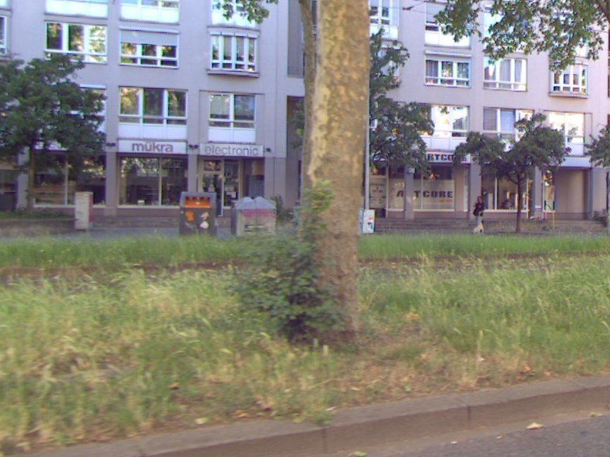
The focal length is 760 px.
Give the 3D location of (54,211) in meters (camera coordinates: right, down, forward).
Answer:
(-10.03, -0.69, 33.05)

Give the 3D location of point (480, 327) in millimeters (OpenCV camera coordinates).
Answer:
(1557, 852, 6601)

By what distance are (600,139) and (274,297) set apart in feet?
115

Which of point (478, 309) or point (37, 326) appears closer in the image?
point (37, 326)

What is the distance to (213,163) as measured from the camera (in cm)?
4485

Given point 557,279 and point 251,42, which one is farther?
point 251,42

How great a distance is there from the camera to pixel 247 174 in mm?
40119

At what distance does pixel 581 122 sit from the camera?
41175mm

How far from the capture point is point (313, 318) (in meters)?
5.92

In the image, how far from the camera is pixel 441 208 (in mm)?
42311

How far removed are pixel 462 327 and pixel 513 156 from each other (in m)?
28.8

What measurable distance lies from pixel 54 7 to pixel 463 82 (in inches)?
798

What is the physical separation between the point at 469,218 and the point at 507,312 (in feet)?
108

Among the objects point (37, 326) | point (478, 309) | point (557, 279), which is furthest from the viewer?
point (557, 279)

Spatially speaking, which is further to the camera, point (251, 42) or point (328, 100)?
point (251, 42)

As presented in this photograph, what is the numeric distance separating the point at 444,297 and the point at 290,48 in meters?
33.4

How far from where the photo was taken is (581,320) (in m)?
7.01

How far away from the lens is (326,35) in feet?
20.6

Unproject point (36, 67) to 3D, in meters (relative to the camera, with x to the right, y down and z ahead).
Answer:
(-10.01, -5.92, 30.56)

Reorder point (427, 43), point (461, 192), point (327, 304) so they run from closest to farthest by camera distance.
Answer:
point (327, 304), point (427, 43), point (461, 192)

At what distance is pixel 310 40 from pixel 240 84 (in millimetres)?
32039

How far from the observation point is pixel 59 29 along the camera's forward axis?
36.6 meters

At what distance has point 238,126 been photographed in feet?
125
